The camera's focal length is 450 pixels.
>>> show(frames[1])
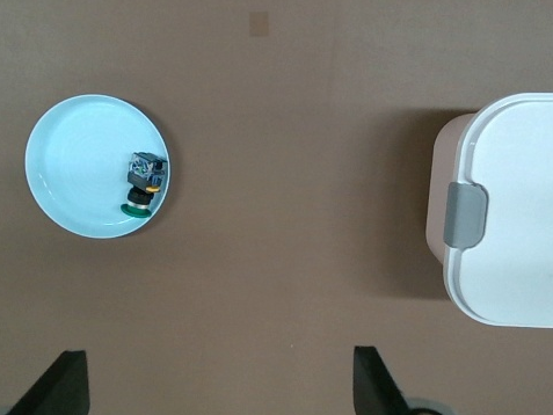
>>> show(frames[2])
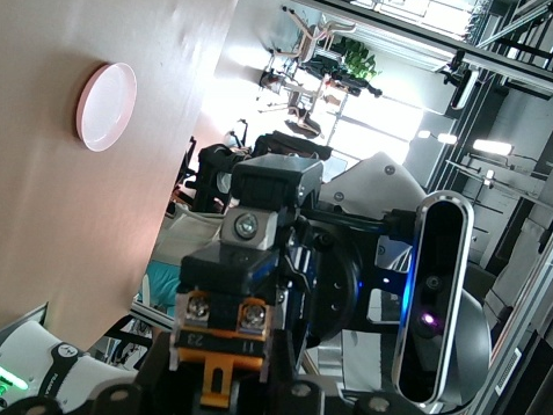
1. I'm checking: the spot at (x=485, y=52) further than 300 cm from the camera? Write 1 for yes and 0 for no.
0
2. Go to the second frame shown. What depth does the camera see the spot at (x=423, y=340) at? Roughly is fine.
20 cm.
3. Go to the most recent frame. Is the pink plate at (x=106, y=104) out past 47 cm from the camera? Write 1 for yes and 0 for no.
1
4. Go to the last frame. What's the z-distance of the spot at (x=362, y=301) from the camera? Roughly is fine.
23 cm.
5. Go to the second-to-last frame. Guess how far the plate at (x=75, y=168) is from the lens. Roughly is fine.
57 cm.
